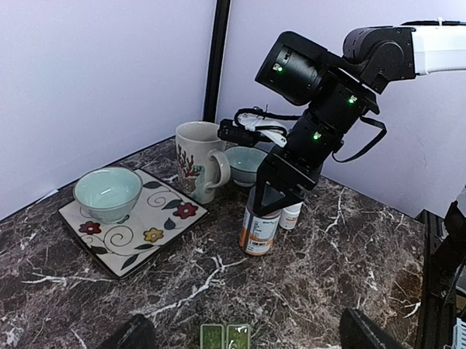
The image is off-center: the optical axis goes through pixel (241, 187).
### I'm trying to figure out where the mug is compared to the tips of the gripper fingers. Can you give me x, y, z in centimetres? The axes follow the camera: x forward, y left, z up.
35.4, 6.9, 9.6

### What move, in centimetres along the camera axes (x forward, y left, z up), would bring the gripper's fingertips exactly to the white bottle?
37.8, -8.1, 0.0

